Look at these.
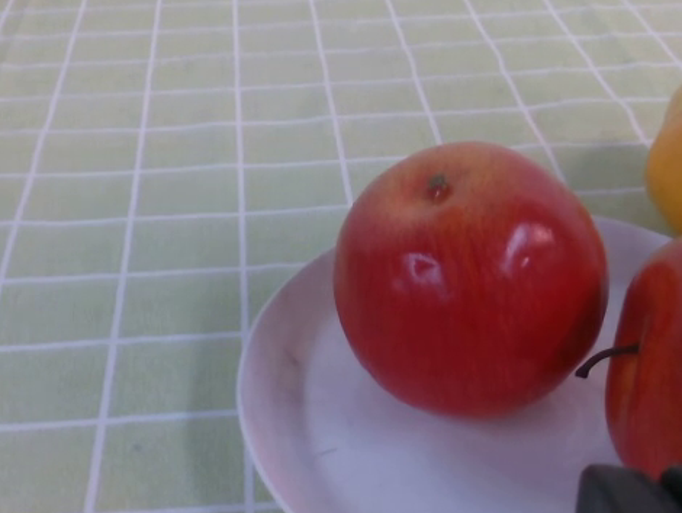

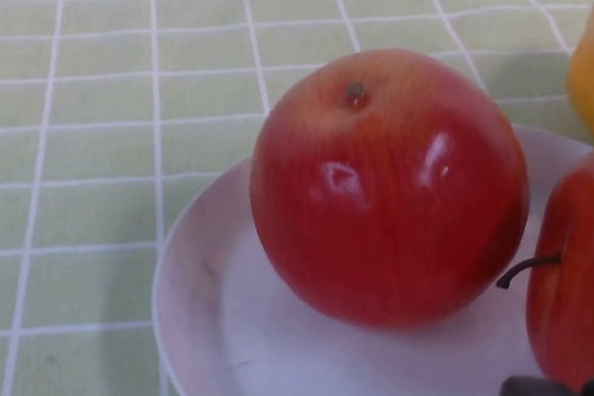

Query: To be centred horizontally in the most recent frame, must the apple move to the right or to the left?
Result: left
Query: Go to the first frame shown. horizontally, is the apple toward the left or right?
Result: right
